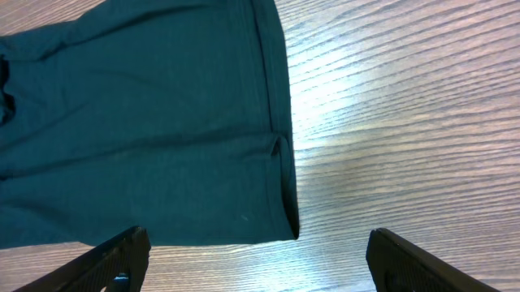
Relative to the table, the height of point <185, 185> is 0 centimetres.
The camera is 29 centimetres above the table.
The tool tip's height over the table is 20 centimetres.
